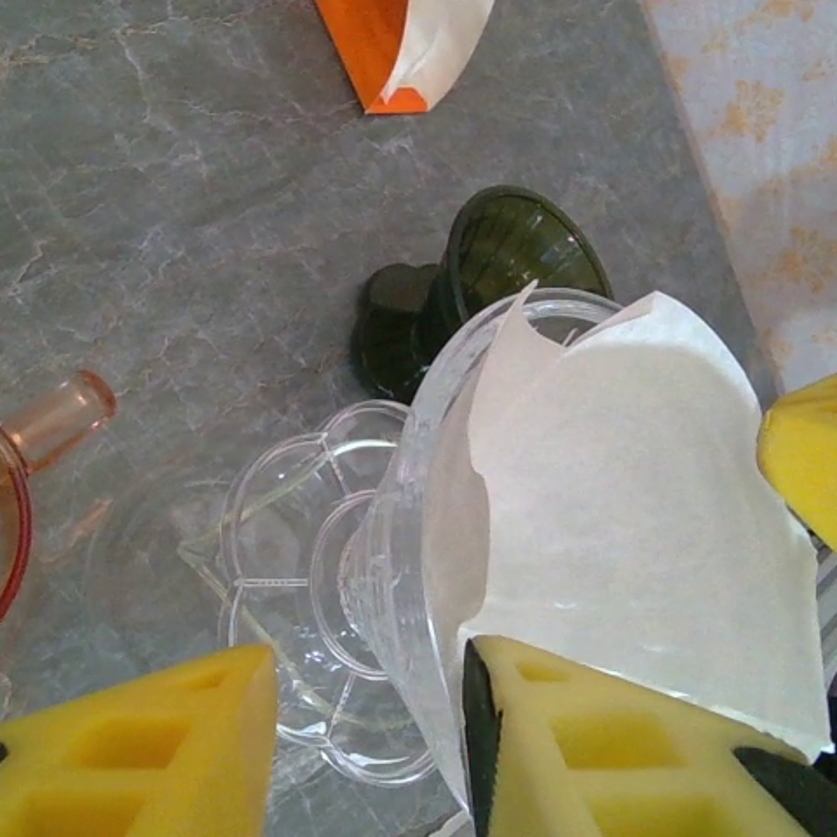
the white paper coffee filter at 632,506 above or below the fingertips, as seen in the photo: above
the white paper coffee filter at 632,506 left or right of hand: right
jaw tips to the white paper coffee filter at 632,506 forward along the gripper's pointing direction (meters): 0.056
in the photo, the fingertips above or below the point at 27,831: above
